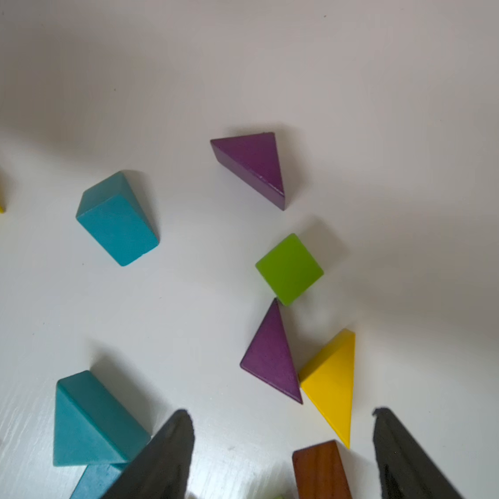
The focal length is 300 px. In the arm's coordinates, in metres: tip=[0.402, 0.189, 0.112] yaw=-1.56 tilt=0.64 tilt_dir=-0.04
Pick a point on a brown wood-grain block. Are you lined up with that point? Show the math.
Brown wood-grain block: at (325, 485)
Where the gripper would land if lowered straight down: (273, 380)
Error right in the picture ≈ 0.031 m
Error up in the picture ≈ -0.057 m
Picture right, in the arm's axes = (cos(yaw), sin(yaw)) = (cos(-1.56), sin(-1.56)) = (0.011, -1.000)
Picture up, in the arm's axes = (-sin(yaw), cos(yaw)) = (1.000, 0.011)
Move = error right * picture right + error up * picture up = 0.031 * (0.011, -1.000) + (-0.057) * (1.000, 0.011) = (-0.057, -0.032) m
New position = tip + move = (0.402, 0.189) + (-0.057, -0.032) = (0.345, 0.157) m
Length of the move = sqrt((-0.057)^2 + (-0.032)^2) = 0.065 m
Lined up (within 0.02 m)? 0.065 >= 0.02, so no
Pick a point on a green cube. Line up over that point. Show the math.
Green cube: at (288, 267)
Where the gripper would land if lowered straight down: (273, 380)
Error right in the picture ≈ 0.008 m
Error up in the picture ≈ 0.060 m
Picture right, in the arm's axes = (cos(yaw), sin(yaw)) = (cos(-1.56), sin(-1.56)) = (0.011, -1.000)
Picture up, in the arm's axes = (-sin(yaw), cos(yaw)) = (1.000, 0.011)
Move = error right * picture right + error up * picture up = 0.008 * (0.011, -1.000) + 0.060 * (1.000, 0.011) = (0.060, -0.007) m
New position = tip + move = (0.402, 0.189) + (0.060, -0.007) = (0.462, 0.182) m
Length of the move = sqrt(0.060^2 + (-0.007)^2) = 0.060 m
Lined up already (within 0.02 m)? 0.060 >= 0.02, so no
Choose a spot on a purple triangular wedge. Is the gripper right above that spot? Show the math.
Purple triangular wedge: at (255, 164)
Where the gripper would land if lowered straight down: (273, 380)
Error right in the picture ≈ -0.013 m
Error up in the picture ≈ 0.119 m
Picture right, in the arm's axes = (cos(yaw), sin(yaw)) = (cos(-1.56), sin(-1.56)) = (0.011, -1.000)
Picture up, in the arm's axes = (-sin(yaw), cos(yaw)) = (1.000, 0.011)
Move = error right * picture right + error up * picture up = -0.013 * (0.011, -1.000) + 0.119 * (1.000, 0.011) = (0.119, 0.014) m
New position = tip + move = (0.402, 0.189) + (0.119, 0.014) = (0.521, 0.203) m
Length of the move = sqrt(0.119^2 + 0.014^2) = 0.120 m
Lined up (within 0.02 m)? 0.120 >= 0.02, so no
